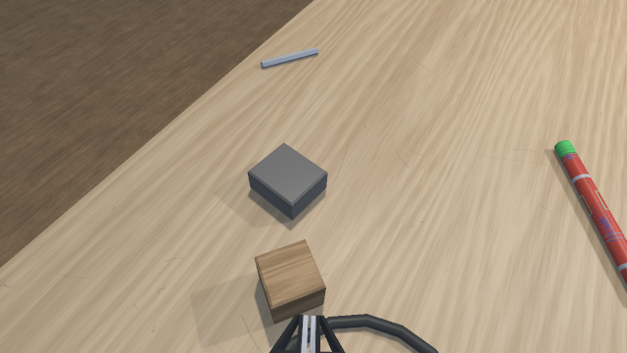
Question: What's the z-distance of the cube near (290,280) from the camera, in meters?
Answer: Close to 0.186 m.

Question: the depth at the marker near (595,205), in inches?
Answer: Somewhere near 9.6 in.

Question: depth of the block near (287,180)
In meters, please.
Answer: Roughly 0.236 m from the viewpoint.

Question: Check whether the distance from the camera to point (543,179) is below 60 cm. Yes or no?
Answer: Yes

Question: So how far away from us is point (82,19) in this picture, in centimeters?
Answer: Its depth is about 177.2 cm.

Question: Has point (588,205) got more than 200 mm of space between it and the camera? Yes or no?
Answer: Yes

